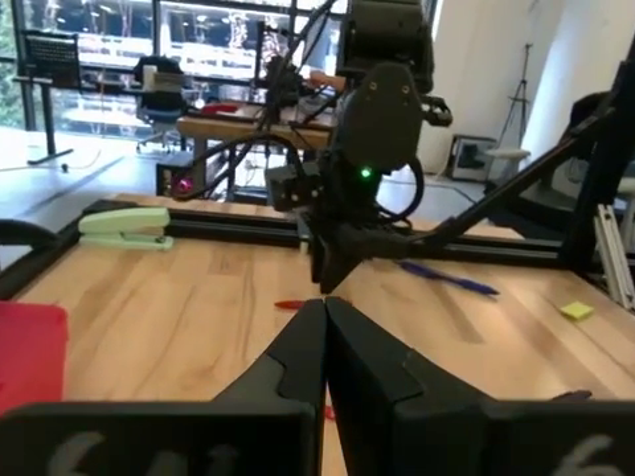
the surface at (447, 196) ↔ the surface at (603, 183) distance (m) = 3.4
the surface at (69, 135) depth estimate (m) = 4.1
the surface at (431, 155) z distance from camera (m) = 4.8
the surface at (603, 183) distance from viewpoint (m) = 0.6
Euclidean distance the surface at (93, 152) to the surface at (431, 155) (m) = 3.5
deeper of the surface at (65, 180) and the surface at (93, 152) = surface at (93, 152)
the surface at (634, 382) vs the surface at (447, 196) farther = surface at (447, 196)
